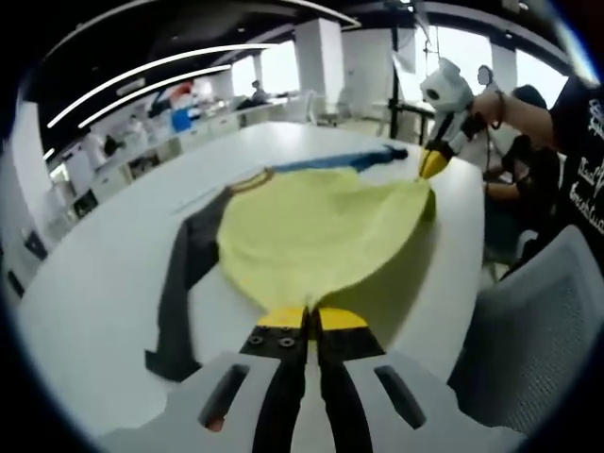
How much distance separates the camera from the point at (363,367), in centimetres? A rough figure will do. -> That's 6cm.
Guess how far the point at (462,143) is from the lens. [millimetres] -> Roughly 205mm from the viewpoint.
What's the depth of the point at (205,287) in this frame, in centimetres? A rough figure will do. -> It's 24cm away.
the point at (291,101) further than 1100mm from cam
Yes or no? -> Yes
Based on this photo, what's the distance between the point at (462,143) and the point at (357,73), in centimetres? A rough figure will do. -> About 498cm apart.
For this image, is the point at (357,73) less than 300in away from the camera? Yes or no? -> Yes
